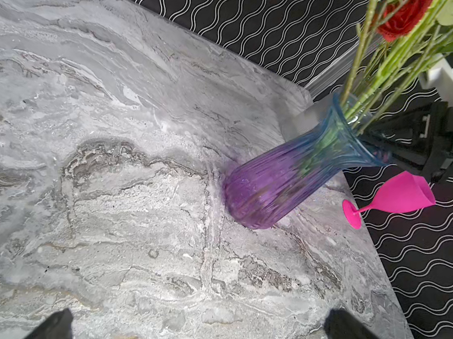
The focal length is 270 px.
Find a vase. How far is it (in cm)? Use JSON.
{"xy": [329, 155], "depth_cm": 34.1}
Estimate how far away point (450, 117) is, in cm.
28.5
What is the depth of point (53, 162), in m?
0.317
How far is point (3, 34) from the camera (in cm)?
34.6
